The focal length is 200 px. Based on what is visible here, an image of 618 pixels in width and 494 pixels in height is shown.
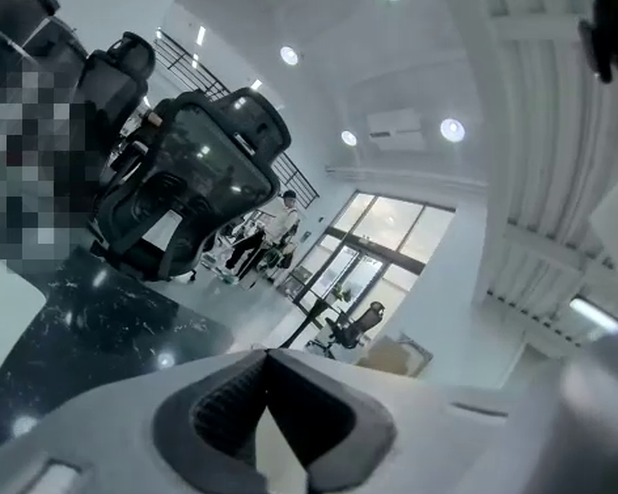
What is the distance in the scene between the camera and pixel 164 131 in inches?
19.27

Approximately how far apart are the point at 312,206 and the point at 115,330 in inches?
262.22

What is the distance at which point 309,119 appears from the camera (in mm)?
5408

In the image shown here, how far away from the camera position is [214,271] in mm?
2487

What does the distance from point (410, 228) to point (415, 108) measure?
2.775 meters

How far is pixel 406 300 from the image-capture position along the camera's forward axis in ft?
12.601

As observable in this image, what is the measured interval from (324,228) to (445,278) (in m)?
3.571

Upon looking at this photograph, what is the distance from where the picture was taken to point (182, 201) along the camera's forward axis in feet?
2.143

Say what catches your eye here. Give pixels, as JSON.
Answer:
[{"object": "mug", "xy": [278, 448]}]

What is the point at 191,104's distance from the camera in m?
0.473

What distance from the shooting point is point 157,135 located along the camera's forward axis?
1.607ft

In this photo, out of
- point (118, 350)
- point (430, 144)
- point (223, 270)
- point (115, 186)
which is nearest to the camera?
point (118, 350)

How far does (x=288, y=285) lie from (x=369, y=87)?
5.280 m

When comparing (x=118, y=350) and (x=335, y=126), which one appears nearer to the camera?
(x=118, y=350)

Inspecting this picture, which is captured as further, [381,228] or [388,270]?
[381,228]

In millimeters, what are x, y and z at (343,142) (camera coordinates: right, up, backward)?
(1150, 3217, -5844)

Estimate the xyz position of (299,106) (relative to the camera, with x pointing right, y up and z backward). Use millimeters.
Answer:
(-132, 4003, -5059)

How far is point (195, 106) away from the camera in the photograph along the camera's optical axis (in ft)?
1.577
